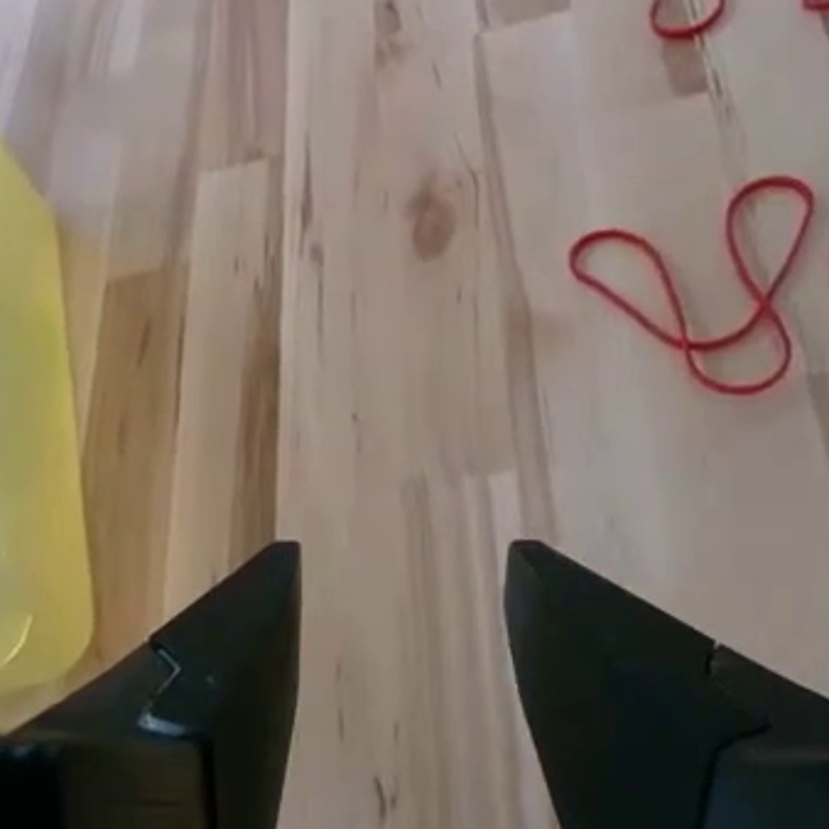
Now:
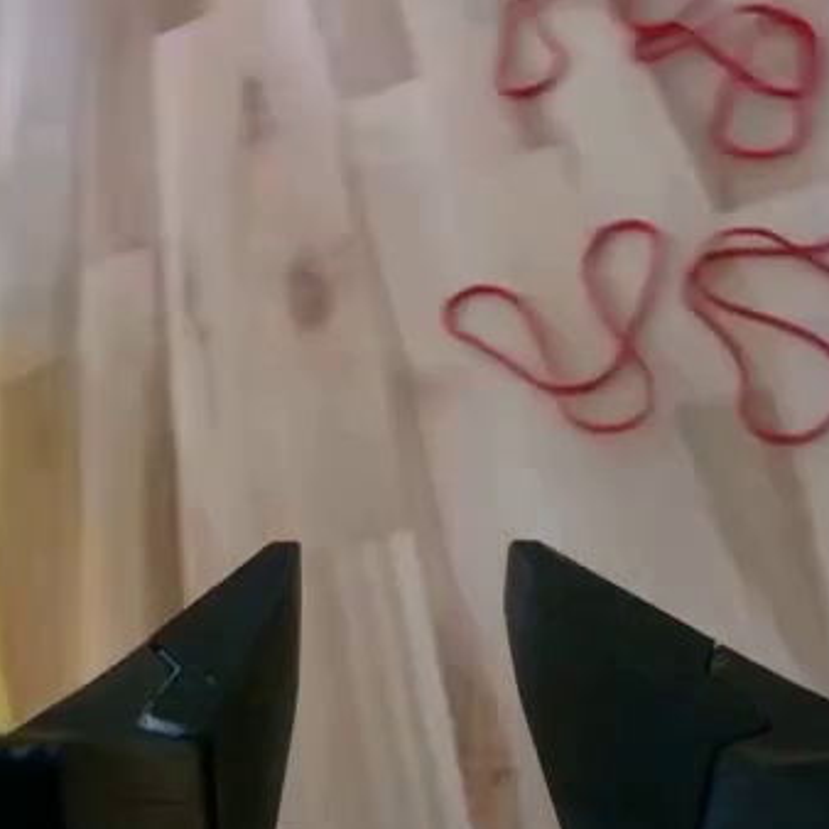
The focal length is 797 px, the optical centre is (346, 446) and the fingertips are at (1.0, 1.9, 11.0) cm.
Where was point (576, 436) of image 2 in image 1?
[698, 393]
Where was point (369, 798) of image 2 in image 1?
[441, 723]
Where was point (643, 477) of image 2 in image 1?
[765, 442]
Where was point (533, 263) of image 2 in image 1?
[671, 213]
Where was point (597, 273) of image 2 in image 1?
[740, 230]
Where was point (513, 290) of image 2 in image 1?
[647, 238]
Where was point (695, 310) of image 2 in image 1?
out of view
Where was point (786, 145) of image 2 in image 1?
out of view
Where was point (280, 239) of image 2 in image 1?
[405, 163]
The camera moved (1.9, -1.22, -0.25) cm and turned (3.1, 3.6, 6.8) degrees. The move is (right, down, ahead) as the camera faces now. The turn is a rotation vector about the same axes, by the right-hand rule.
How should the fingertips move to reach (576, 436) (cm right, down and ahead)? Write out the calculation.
In image 1: (698, 393)
Lens distortion: small
With the camera's turn undone = (698, 393) rotated by (-3.1, -3.6, -6.8) degrees = (633, 400)
Parallax in x = 633 - 576 = 57 px
Pixels from centre = 633 - 346 = 287 px
Depth = (focal length * move right - pixels from centre * move ahead) / parallax = (797 * 1.9 - 287 * (-0.25)) / 57 = (1514.3 - (-71.75)) / 57 = 1586.05 / 57 = 27.8 cm
Right of the camera = (x - centre x) * depth / focal length = (576 - 346) * 27.8 / 797 = 8.0 cm
Down from the camera = (y - centre y) * depth / focal length = (436 - 446) * 27.8 / 797 = -0.3 cm
From the fingertips = (right, down, depth) - fingertips = (8.0, -0.3, 27.8) - (1.0, 1.9, 11.0) = (7.0, -2.2, 16.8) cm
Between the fingers? no
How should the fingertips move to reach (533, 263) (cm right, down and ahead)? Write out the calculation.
In image 1: (671, 213)
Lens distortion: small
With the camera's turn undone = (671, 213) rotated by (-3.1, -3.6, -6.8) degrees = (584, 231)
Parallax in x = 584 - 533 = 51 px
Pixels from centre = 584 - 346 = 238 px
Depth = (focal length * move right - pixels from centre * move ahead) / parallax = (797 * 1.9 - 238 * (-0.25)) / 51 = (1514.3 - (-59.5)) / 51 = 1573.8 / 51 = 30.9 cm
Right of the camera = (x - centre x) * depth / focal length = (533 - 346) * 30.9 / 797 = 7.3 cm
Down from the camera = (y - centre y) * depth / focal length = (263 - 446) * 30.9 / 797 = -7.1 cm
From the fingertips = (right, down, depth) - fingertips = (7.3, -7.1, 30.9) - (1.0, 1.9, 11.0) = (6.3, -9.0, 19.9) cm
Between the fingers? no
